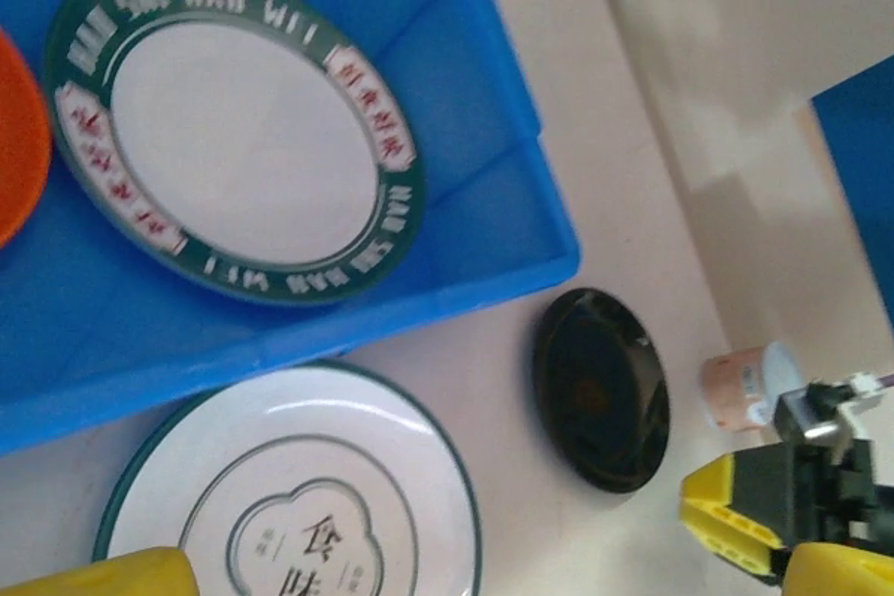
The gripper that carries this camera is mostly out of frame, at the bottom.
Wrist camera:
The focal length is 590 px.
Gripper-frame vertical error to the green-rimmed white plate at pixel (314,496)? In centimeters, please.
11.0 cm down
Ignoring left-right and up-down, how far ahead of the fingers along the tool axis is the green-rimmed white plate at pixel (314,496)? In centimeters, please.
approximately 15.4 cm
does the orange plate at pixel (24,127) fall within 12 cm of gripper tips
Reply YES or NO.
NO
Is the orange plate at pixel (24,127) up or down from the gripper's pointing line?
up
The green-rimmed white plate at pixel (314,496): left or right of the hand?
left
